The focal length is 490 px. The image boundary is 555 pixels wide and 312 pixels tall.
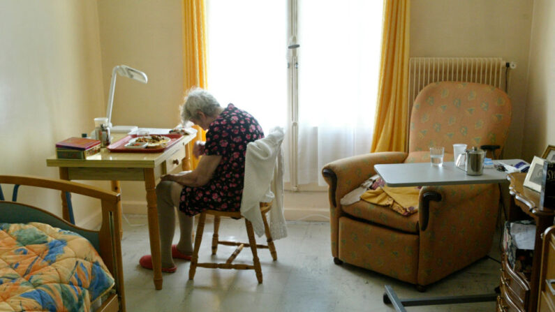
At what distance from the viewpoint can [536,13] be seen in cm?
315

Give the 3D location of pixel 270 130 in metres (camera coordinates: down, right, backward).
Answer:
(-0.14, -0.04, -2.75)

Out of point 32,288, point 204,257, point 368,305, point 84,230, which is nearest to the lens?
point 32,288

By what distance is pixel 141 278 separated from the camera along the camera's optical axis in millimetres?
2793

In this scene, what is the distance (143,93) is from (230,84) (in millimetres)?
673

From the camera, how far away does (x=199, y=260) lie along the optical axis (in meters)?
3.00

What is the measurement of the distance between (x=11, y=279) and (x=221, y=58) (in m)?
2.29

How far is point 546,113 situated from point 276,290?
191 cm

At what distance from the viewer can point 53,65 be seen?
121 inches

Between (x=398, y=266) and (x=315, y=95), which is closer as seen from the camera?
(x=398, y=266)

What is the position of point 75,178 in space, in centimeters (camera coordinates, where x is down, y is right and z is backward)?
(11, -104, -254)

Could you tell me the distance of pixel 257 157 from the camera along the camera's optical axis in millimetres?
2498

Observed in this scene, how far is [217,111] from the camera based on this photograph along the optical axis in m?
2.80

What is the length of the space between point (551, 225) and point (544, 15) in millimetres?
1958

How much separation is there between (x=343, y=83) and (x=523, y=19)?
48.6 inches

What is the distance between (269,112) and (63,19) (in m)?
1.48

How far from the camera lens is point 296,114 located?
139 inches

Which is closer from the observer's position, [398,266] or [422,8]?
[398,266]

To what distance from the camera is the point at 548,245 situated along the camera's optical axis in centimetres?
145

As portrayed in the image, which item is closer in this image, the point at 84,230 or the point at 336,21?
the point at 84,230

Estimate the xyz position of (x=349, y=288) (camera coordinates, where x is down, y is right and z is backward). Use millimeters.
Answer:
(706, 383, -2631)

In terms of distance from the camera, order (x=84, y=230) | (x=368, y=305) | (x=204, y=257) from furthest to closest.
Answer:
(x=204, y=257)
(x=368, y=305)
(x=84, y=230)

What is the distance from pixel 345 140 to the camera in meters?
3.48
